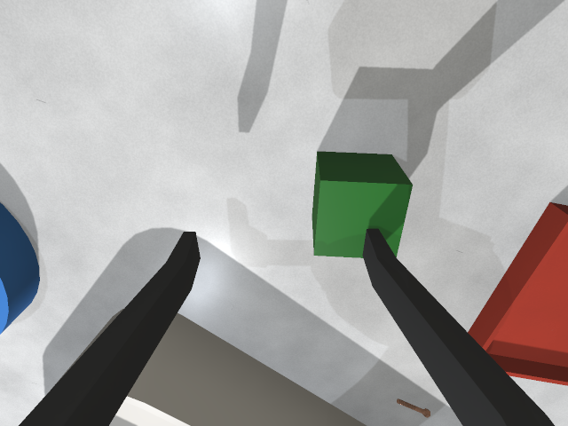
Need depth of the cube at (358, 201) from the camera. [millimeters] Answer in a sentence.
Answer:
Looking through the camera, the cube at (358, 201) is about 128mm away.
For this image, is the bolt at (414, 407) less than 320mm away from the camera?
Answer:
yes
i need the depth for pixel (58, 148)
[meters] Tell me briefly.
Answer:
The camera sees pixel (58, 148) at a depth of 0.159m.
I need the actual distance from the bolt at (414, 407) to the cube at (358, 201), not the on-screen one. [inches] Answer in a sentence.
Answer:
In the real scene, the bolt at (414, 407) and the cube at (358, 201) are separated by 7.2in, point to point.
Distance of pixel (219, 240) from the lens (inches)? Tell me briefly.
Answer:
The distance between the lens and pixel (219, 240) is 7.1in.
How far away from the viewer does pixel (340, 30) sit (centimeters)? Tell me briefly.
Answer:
From the viewpoint of this photo, pixel (340, 30) is 13.1cm away.
